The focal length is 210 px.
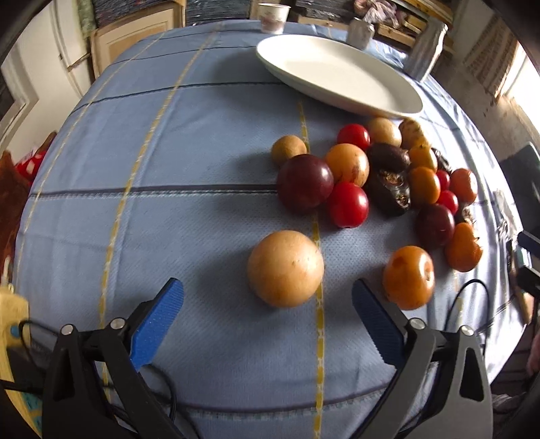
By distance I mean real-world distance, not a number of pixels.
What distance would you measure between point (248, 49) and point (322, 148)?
279mm

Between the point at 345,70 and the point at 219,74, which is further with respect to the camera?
the point at 345,70

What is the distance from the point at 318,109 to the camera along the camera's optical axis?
206mm

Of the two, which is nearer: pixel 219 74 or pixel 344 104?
pixel 344 104

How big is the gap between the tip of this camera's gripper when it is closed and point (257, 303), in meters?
0.02

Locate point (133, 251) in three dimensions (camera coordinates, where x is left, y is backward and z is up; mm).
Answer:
(98, -129, -21)

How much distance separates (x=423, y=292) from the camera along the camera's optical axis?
0.10 m

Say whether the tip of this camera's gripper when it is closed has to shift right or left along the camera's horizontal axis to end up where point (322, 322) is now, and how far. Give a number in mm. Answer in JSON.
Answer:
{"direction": "right", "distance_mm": 36}

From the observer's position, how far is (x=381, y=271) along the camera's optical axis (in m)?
0.14

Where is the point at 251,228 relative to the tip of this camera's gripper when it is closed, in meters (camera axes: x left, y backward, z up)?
(0.011, -0.014, 0.031)

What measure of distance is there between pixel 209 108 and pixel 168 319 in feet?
0.67

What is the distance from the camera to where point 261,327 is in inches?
4.66

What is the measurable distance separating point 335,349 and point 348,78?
1.109ft

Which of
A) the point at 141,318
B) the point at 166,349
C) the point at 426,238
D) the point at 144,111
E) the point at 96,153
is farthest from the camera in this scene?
the point at 144,111

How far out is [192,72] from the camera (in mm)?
231

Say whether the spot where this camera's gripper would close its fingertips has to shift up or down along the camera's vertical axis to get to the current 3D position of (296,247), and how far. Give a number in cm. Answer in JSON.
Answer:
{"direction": "up", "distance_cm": 2.2}

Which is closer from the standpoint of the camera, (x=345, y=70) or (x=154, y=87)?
(x=154, y=87)

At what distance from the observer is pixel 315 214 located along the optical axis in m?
0.15

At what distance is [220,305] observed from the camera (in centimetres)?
12.2

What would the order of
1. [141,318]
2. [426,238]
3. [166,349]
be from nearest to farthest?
1. [141,318]
2. [166,349]
3. [426,238]

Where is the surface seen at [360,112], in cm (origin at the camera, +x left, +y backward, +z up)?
(-9.9, -18.2, 11.6)

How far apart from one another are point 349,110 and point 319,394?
25.5 centimetres

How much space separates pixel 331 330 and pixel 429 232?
0.11 m

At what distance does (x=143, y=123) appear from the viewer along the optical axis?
18.2 centimetres

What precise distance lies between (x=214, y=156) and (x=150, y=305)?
0.13 metres

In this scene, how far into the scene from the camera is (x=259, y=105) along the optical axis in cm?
20.0

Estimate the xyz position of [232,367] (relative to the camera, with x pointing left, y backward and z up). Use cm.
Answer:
(2.2, -10.6, -9.1)
